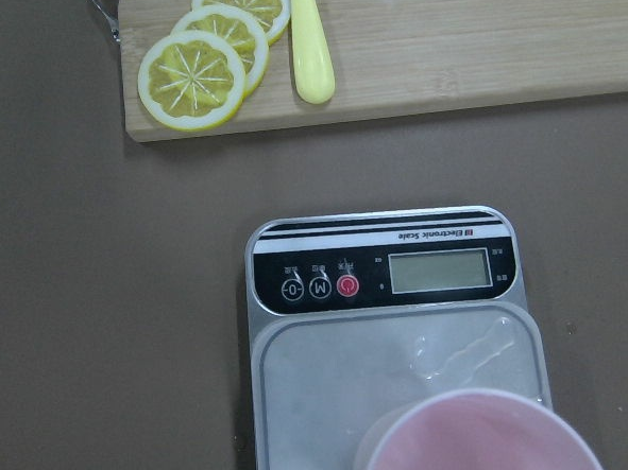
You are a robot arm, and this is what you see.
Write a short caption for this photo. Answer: A kitchen scale sits on a brown surface near a wooden board with lemon slices.
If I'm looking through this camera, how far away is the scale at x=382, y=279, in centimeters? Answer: 26.1
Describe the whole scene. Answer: An electronic scale with a black control panel and a blank display rests on a brownish surface, seen upside down from above. A pink, round-rimmed container is partly visible at the bottom edge, over the scale's platform. At the top, a light wooden board holds yellow citrus slices and something with a pale yellow handle.
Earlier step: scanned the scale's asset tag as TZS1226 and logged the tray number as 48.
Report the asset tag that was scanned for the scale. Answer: TZS1226
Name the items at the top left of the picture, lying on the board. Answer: They are overlapping round slices that look like lemon.
